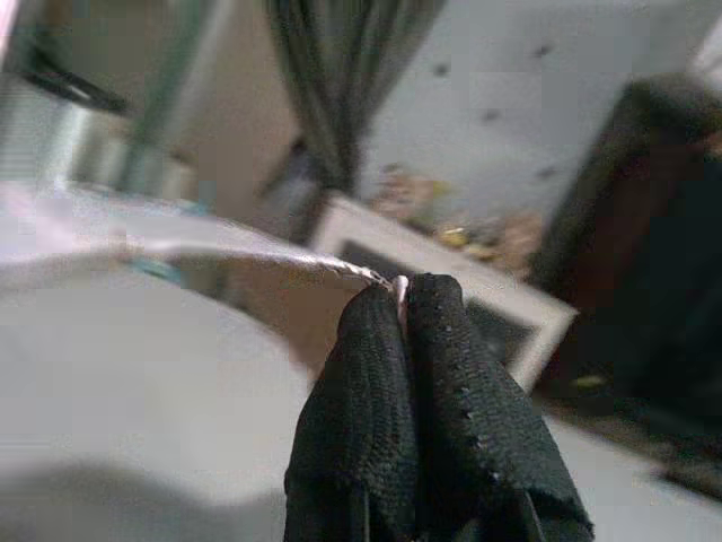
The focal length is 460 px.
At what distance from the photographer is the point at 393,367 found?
2.55 inches

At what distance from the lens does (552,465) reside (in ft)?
0.188

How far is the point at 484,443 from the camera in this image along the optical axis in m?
0.056

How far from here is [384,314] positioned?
0.256ft

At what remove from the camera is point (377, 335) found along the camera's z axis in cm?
7.1

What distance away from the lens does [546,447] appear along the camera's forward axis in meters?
0.059

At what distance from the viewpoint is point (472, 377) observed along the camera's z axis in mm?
63

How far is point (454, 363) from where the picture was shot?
66mm

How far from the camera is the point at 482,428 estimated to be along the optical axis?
57mm
